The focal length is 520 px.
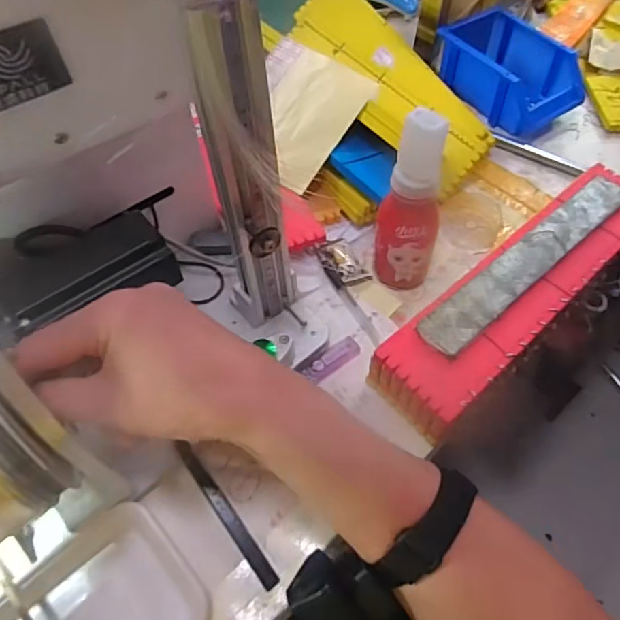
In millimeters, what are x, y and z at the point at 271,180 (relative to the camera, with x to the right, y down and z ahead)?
(-24, -89, 357)

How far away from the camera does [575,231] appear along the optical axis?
46.7 cm

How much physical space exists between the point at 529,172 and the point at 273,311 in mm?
371

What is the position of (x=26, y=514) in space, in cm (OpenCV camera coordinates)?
(-13.9, 10.1, 29.2)

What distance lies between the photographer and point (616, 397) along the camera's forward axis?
1.187 metres

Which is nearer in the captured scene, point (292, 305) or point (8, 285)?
point (8, 285)

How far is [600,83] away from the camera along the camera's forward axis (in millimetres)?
682

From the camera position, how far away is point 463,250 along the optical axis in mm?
549

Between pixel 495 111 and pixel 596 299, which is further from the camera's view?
pixel 596 299

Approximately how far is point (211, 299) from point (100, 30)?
24.5cm

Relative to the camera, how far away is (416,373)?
1.329 feet

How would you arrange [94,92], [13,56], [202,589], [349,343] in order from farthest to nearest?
[349,343]
[202,589]
[94,92]
[13,56]

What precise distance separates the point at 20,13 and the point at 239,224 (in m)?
0.165

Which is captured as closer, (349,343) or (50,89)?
(50,89)

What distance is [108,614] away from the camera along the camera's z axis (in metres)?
0.386

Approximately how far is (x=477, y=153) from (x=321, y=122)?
0.579 ft

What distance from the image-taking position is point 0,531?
0.284 metres

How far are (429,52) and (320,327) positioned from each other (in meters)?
0.463

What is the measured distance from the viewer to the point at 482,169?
2.003 feet

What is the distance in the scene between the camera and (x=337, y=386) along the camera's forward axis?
0.467m

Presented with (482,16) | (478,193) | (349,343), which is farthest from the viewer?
(482,16)

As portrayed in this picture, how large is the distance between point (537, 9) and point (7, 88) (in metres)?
0.826

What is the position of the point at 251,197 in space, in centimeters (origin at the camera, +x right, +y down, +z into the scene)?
(-3.8, -7.6, 35.4)
